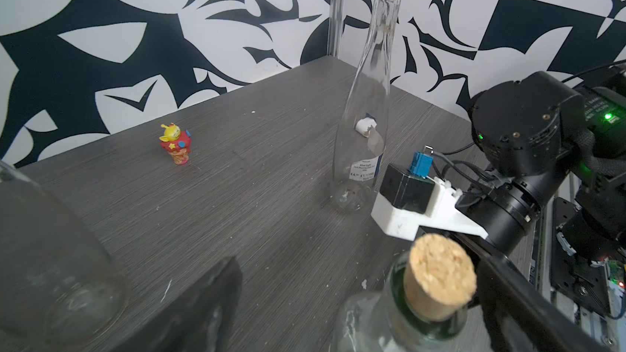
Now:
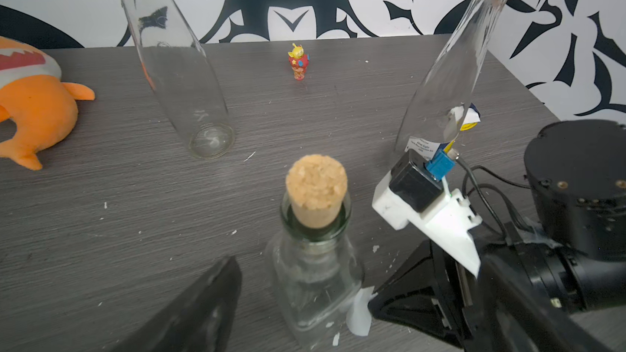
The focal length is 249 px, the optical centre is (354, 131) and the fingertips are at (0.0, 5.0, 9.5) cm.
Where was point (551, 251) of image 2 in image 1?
[509, 185]
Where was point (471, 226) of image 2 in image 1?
[456, 200]
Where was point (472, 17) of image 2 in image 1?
[375, 45]
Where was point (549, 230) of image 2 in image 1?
[505, 171]
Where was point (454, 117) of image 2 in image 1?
[371, 129]
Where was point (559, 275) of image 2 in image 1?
[521, 198]
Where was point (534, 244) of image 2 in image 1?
[500, 187]
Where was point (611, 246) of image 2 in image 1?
[547, 158]
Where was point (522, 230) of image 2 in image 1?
[490, 181]
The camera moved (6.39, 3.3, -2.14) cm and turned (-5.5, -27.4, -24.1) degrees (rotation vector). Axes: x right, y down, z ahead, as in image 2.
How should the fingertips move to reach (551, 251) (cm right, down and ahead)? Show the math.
In image 1: (509, 185)
Lens distortion: small
With the camera's turn undone = (509, 185) rotated by (5.5, 27.4, 24.1) degrees = (688, 306)
Disparity in x = 688 − 551 = 137 px
Pixels from centre = 688 − 354 = 334 px
Depth = (focal length × move right − pixels from centre × move ahead) ÷ disparity = (249 × 6.39 − 334 × (-2.14)) ÷ 137 = (1591.11 − (-714.76)) ÷ 137 = 2305.87 ÷ 137 = 16.8 cm
Right of the camera ≈ 13.3 cm
Down from the camera ≈ 7.7 cm
Offset = (right, down, depth) − fingertips = (13.3, 7.7, 16.8) − (0.0, 5.0, 9.5) = (13.3, 2.7, 7.3) cm
If I closed now, would that point be between the fingertips? no
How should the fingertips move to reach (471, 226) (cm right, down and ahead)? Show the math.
In image 1: (456, 200)
Lens distortion: small
With the camera's turn undone = (456, 200) rotated by (5.5, 27.4, 24.1) degrees = (580, 271)
Disparity in x = 580 − 471 = 109 px
Pixels from centre = 580 − 354 = 226 px
Depth = (focal length × move right − pixels from centre × move ahead) ÷ disparity = (249 × 6.39 − 226 × (-2.14)) ÷ 109 = (1591.11 − (-483.64)) ÷ 109 = 2074.75 ÷ 109 = 19.0 cm
Right of the camera ≈ 8.9 cm
Down from the camera ≈ 6.8 cm
Offset = (right, down, depth) − fingertips = (8.9, 6.8, 19.0) − (0.0, 5.0, 9.5) = (8.9, 1.8, 9.5) cm
If I closed now, would that point be between the fingertips? no
